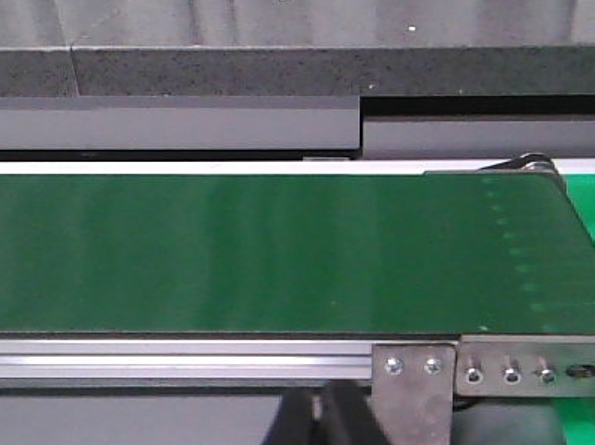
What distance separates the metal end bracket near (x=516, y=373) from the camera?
0.286 metres
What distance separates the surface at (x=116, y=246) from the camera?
0.356 metres
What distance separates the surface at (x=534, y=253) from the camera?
0.341 metres
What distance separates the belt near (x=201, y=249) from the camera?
0.351 metres
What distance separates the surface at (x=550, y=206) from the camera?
0.383 metres
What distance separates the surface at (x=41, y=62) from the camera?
0.573 metres
